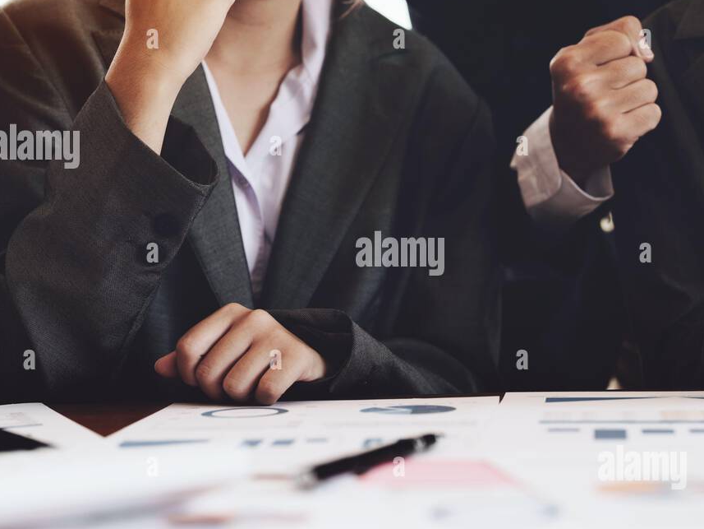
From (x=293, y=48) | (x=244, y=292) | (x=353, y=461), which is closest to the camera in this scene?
(x=353, y=461)

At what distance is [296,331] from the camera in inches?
34.8

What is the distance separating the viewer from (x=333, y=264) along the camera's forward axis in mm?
1083

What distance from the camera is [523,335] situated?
4.22ft

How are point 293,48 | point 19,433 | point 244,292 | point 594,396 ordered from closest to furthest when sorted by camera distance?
point 19,433
point 594,396
point 244,292
point 293,48

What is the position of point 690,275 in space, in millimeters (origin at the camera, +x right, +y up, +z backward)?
(385, -12, -1082)

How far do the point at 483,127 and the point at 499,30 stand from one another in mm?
230

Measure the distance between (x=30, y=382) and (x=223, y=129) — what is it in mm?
386

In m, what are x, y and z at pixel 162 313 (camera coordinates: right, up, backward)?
(-0.20, -0.05, -1.05)

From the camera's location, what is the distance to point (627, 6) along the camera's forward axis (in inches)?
51.3

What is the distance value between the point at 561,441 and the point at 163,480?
0.85 ft

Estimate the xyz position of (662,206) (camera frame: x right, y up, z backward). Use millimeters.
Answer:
(364, 68, -1120)

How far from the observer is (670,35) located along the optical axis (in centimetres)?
117

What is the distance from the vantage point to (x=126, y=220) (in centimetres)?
84

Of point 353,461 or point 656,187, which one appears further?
point 656,187

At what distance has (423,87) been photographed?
1164mm

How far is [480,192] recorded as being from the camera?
1.13 m

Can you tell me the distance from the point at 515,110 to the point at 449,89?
175mm

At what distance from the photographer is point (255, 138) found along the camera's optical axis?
1169mm

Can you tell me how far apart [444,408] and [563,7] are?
0.74 m

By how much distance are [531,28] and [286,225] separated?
49cm

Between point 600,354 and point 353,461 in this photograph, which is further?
point 600,354

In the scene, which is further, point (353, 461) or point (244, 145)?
point (244, 145)
